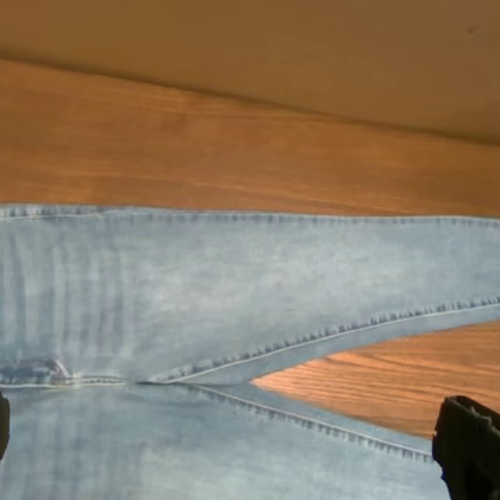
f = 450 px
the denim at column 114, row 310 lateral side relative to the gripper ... Left
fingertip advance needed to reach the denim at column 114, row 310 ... 366 mm
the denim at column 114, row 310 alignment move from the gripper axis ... 128 mm to the left, then 218 mm down
